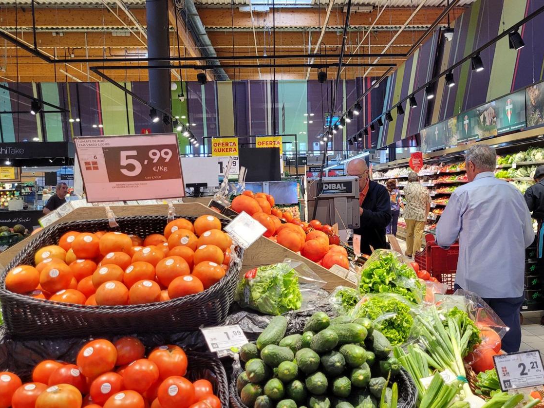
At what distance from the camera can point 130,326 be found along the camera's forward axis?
1.36 metres

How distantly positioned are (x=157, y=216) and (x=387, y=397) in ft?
4.47

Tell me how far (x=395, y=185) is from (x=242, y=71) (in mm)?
7902

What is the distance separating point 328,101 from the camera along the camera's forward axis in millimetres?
15657

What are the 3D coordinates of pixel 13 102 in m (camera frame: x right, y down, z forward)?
(-10.05, -3.93, 14.86)

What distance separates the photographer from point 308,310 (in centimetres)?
154

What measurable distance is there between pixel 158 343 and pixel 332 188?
255cm

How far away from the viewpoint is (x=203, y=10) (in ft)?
34.5

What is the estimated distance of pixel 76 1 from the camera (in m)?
9.52

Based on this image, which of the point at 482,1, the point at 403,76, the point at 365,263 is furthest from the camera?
the point at 403,76

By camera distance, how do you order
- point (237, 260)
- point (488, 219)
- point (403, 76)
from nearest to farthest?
point (237, 260) < point (488, 219) < point (403, 76)

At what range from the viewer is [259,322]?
1.56 meters

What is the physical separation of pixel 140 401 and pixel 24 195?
52.6ft

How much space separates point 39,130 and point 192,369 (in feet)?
53.3

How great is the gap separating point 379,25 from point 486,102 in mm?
4264

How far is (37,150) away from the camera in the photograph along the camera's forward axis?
30.4ft

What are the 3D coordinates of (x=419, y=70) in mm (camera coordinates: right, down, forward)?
(4489, -4055, 11842)

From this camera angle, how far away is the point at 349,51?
45.5 ft

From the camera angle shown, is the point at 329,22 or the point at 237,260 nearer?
the point at 237,260

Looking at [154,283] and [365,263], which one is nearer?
[154,283]

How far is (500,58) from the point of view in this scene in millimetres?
7677

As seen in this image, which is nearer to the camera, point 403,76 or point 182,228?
point 182,228

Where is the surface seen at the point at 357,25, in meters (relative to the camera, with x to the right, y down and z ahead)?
(2.38, -5.00, 10.84)
